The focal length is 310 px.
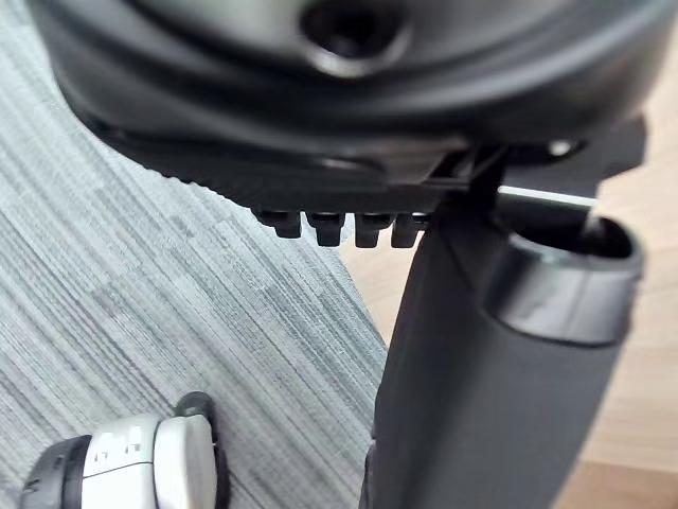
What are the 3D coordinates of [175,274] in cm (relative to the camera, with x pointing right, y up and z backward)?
(-30.6, -0.6, -55.2)

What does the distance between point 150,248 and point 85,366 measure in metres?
0.202

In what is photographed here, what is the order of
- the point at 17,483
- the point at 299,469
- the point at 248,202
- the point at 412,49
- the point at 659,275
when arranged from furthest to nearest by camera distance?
the point at 299,469, the point at 17,483, the point at 659,275, the point at 248,202, the point at 412,49

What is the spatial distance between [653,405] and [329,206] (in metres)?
0.404

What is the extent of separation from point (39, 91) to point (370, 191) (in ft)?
2.520

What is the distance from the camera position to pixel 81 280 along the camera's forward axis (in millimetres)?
491

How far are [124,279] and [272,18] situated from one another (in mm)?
593

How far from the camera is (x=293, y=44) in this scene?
41mm

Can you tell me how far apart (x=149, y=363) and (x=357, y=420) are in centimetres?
38.6

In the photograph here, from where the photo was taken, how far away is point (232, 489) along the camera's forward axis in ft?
1.673

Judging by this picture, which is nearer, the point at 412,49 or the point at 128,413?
the point at 412,49

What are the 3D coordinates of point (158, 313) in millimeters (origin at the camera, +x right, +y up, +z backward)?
(-320, -71, -527)

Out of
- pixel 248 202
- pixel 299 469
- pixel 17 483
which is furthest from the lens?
pixel 299 469

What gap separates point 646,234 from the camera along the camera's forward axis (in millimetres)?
260

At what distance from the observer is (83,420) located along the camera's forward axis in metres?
0.451

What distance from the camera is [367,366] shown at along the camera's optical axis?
2.190 feet

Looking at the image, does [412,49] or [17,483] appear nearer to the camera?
[412,49]

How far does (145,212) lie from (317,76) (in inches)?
24.68

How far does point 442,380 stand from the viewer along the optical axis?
0.051m

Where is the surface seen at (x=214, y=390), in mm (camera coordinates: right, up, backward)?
(-230, -203, -534)

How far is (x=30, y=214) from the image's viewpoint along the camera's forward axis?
0.482 m

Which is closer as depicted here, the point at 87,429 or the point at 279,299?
the point at 87,429

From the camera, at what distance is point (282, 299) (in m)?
0.625
